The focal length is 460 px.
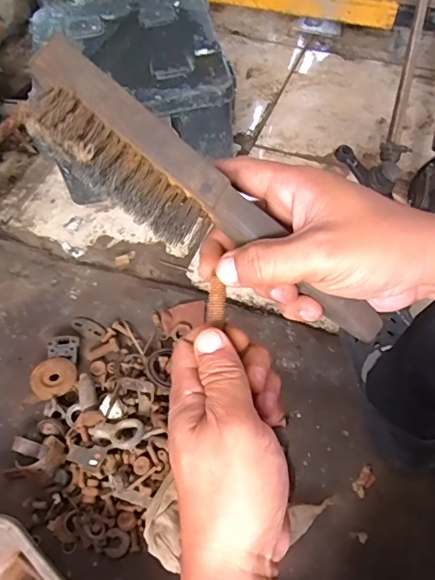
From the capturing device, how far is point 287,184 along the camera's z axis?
0.253m

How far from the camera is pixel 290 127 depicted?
104.9 centimetres

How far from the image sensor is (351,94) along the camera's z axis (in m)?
1.092

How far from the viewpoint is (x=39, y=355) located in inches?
30.56

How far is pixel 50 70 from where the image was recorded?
228mm

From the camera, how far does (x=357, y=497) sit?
64.0cm

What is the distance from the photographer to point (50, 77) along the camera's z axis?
0.230 meters

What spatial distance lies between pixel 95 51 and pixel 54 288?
0.445m

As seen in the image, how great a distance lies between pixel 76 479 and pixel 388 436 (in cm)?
43.7

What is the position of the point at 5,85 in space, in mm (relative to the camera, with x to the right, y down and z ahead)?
(-500, -481, 1076)

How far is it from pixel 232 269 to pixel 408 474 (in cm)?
54.2

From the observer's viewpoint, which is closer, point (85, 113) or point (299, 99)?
point (85, 113)

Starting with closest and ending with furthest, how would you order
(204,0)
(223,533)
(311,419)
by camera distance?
(223,533) → (311,419) → (204,0)

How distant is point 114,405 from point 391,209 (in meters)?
0.569

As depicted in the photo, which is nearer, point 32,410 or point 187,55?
point 32,410

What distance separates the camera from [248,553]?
0.666ft

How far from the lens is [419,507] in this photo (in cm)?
63.2

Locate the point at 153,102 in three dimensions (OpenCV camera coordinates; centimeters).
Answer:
(-11.0, -32.0, 78.0)

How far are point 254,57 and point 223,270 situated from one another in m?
1.094

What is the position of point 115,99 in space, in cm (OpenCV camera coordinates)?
(-5.2, -9.7, 23.3)

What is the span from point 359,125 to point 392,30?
0.238 meters

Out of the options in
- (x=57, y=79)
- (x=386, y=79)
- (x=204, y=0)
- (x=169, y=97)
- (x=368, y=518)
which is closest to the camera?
(x=57, y=79)

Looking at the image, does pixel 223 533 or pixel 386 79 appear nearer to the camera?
pixel 223 533
